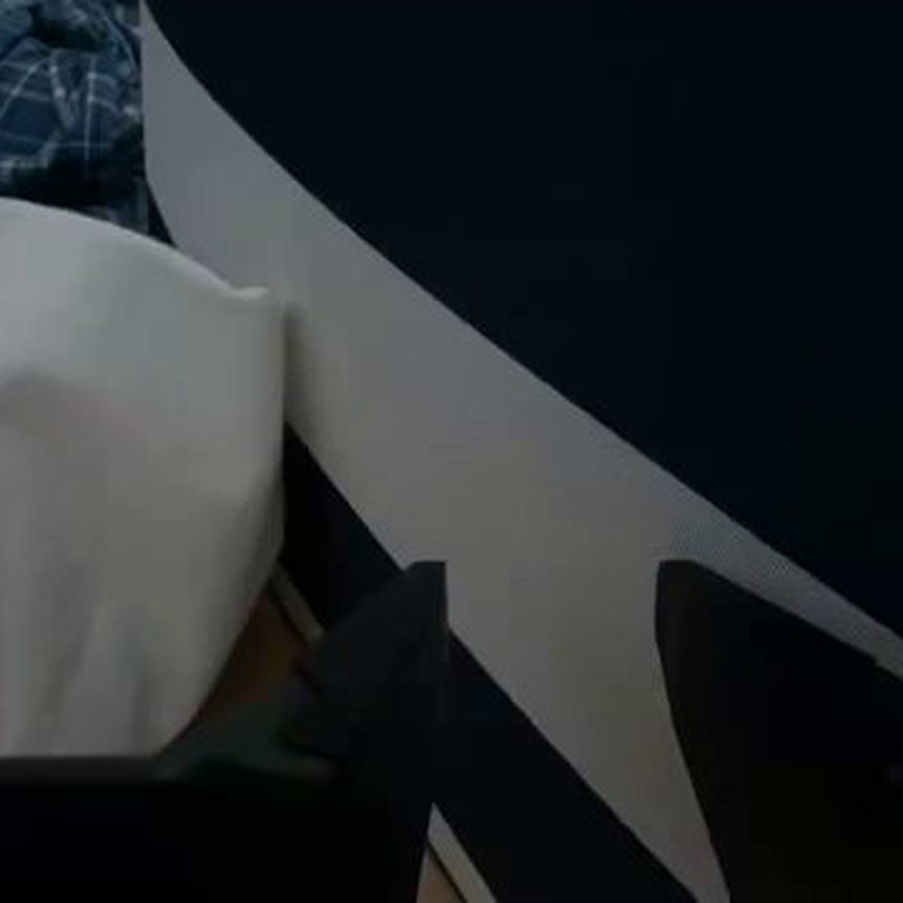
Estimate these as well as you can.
Relative to the gripper, is the cloth at pixel [104, 362] on the left? Write 1 for yes and 0 for no.
1
tcp to the cloth at pixel [104, 362] along the approach axis, how far
Use inches. Roughly is fine. Leave out the unit.
3
